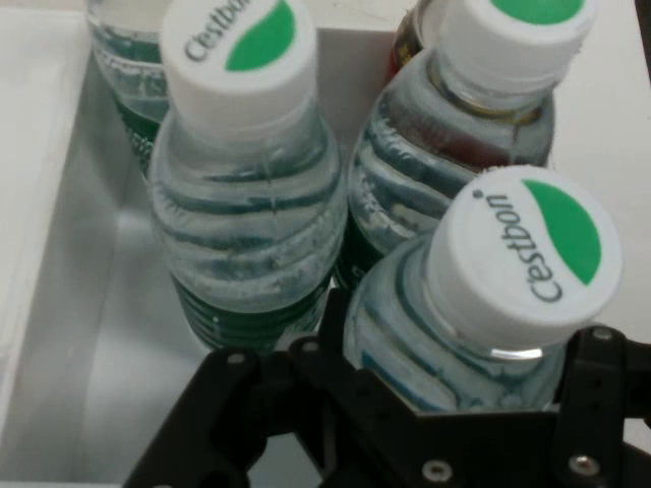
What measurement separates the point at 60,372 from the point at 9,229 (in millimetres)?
58

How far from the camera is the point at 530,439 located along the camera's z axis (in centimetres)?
11.2

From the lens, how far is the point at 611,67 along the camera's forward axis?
382mm

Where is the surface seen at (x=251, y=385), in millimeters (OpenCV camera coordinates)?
(-16, 31, 135)

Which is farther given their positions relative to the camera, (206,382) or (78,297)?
(78,297)

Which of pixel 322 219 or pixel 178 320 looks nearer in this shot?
pixel 322 219

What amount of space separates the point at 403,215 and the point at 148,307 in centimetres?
15.4

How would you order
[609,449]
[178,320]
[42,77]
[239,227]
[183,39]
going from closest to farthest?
[609,449] < [183,39] < [239,227] < [42,77] < [178,320]

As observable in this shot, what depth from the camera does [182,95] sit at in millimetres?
124

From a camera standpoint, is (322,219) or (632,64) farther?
(632,64)

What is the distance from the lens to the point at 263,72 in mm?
121

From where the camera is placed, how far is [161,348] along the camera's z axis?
282 millimetres

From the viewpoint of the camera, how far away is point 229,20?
125mm

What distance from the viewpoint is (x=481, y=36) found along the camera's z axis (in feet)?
0.44

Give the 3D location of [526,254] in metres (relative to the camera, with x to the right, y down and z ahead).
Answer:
(0.038, 0.002, 0.116)

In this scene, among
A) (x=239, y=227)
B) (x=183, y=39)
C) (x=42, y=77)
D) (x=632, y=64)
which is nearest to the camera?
(x=183, y=39)

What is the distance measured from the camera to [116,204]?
0.30 metres

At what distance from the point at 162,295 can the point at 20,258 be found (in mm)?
82

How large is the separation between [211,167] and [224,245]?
0.03m

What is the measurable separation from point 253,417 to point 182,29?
0.08 metres

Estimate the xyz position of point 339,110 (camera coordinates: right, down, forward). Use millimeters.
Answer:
(7, -69, 319)

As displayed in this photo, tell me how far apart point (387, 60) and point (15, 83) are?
0.16 meters

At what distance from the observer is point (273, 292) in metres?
0.18
